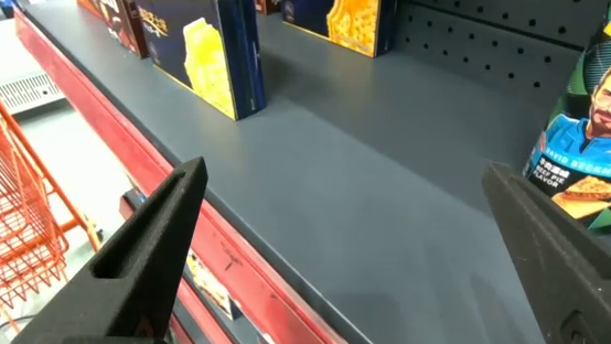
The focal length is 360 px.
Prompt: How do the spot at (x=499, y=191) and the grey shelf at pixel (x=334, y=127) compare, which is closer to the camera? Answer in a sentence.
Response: Between the spot at (x=499, y=191) and the grey shelf at pixel (x=334, y=127), the one more in the foreground is the spot at (x=499, y=191).

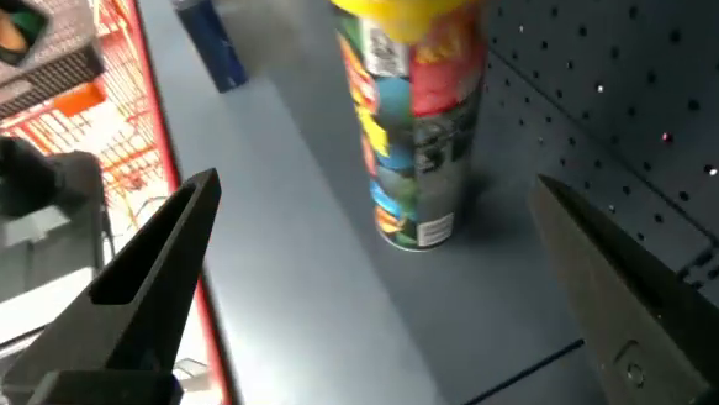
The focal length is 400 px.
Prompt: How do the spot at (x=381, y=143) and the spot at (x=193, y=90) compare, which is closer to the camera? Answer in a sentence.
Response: Between the spot at (x=381, y=143) and the spot at (x=193, y=90), the one more in the foreground is the spot at (x=381, y=143).

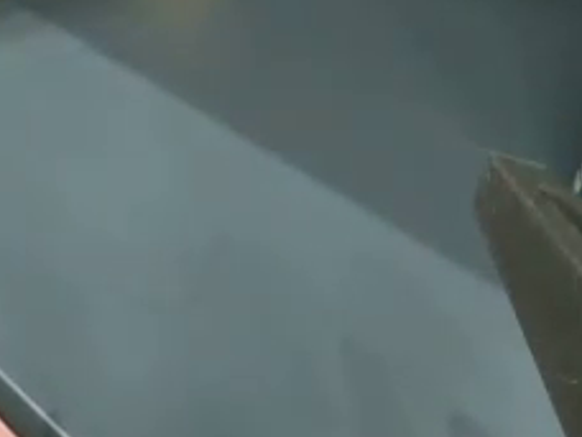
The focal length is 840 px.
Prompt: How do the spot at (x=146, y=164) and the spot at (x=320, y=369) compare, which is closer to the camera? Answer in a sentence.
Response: Between the spot at (x=146, y=164) and the spot at (x=320, y=369), the one more in the foreground is the spot at (x=320, y=369).

